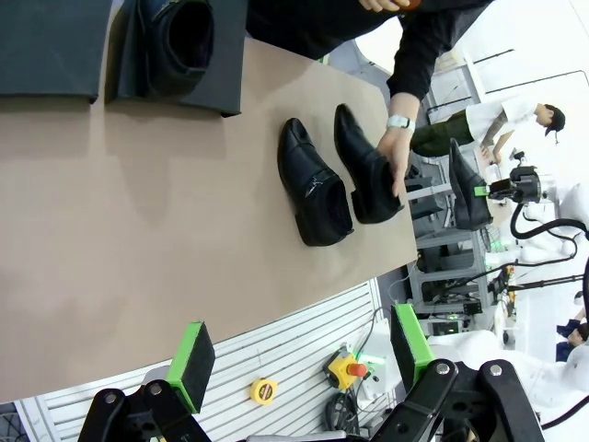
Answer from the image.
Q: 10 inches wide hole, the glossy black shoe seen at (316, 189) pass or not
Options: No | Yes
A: Yes
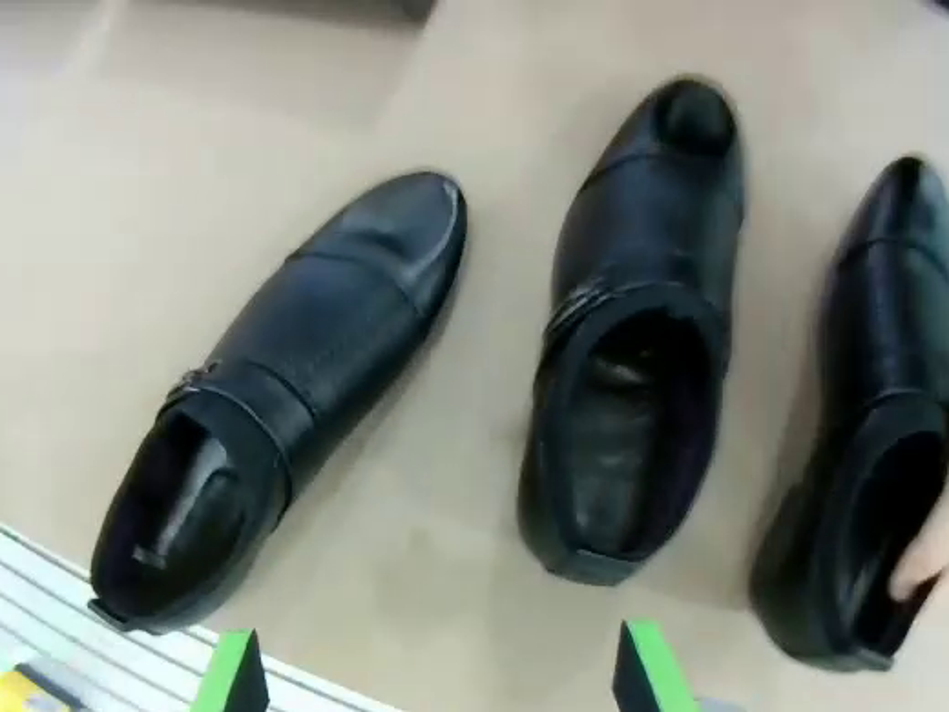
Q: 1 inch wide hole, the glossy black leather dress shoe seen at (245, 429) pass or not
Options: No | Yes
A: No
